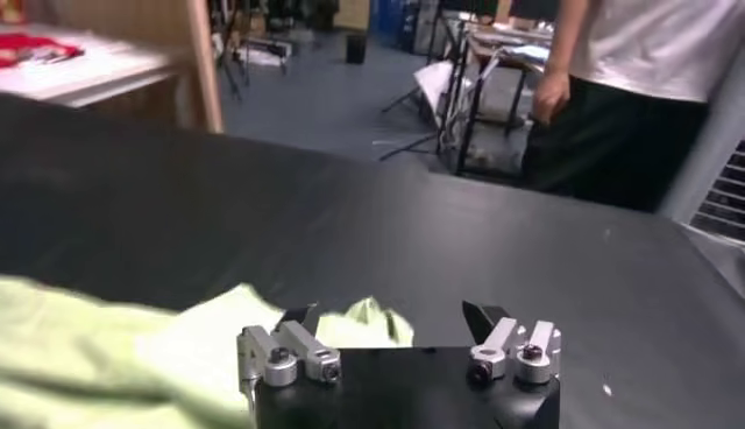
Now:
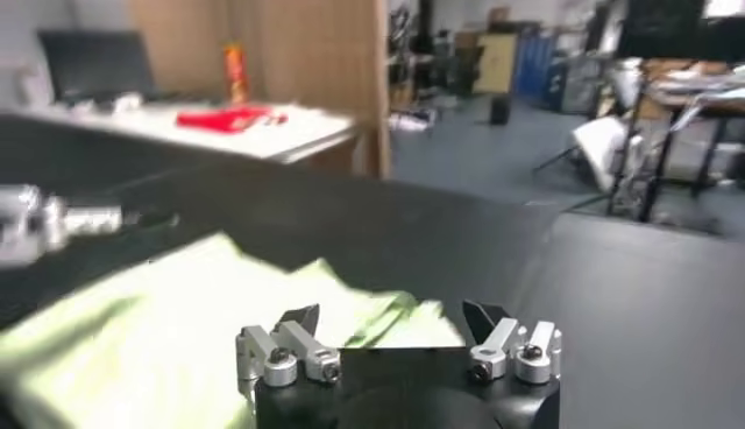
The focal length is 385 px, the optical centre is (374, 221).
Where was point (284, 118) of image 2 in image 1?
[79, 49]
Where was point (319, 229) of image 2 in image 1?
[96, 178]
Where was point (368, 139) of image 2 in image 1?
[190, 80]
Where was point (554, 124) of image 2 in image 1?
[405, 65]
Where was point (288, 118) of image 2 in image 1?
[84, 49]
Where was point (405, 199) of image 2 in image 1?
[197, 146]
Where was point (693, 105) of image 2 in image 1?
[494, 57]
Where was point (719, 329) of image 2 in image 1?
[406, 237]
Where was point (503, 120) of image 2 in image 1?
[360, 59]
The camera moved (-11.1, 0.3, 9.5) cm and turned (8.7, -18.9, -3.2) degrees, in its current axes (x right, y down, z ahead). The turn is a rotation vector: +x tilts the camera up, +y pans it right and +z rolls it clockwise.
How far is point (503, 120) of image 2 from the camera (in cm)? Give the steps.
Match in image 1: (360, 59)
Lens distortion: small
Without the rotation = (360, 59) rotated by (-8.7, 18.9, 3.2) degrees = (496, 122)
Shift in x = 496 - 503 = -7 px, too small to triangulate
Depth by eye ≈ 505.4 cm
